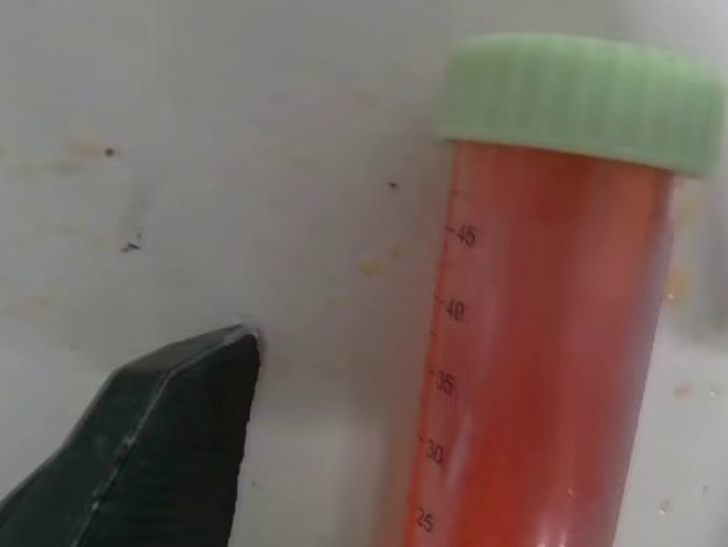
Input: I'm wondering how far the spot at (497, 535) is from the red test tube at pixel (543, 394). Report lengths in centimetres.
Output: approx 2.0 cm
Input: What's the camera's distance to the red test tube at pixel (543, 394)? Report lengths in centimetres.
Output: Around 8.3 cm.
Input: The spot at (221, 254) is how far from the camera? Report lengths in centimetres.
Output: Estimated at 10.1 cm.
